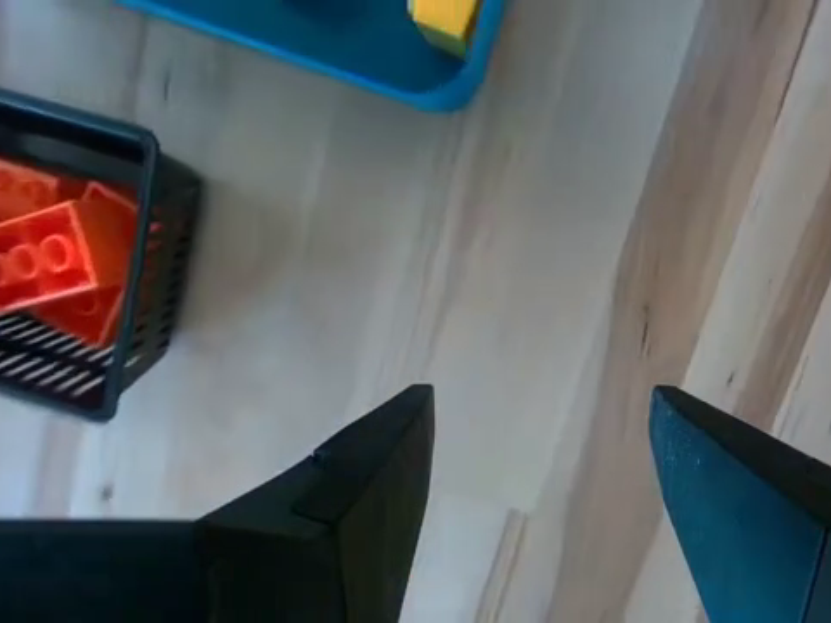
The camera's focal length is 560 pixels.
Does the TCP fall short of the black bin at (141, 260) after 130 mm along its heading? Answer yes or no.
no
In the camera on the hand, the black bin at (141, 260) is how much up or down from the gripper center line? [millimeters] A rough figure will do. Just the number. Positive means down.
-6
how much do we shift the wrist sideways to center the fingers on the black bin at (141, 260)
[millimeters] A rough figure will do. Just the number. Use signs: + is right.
-141
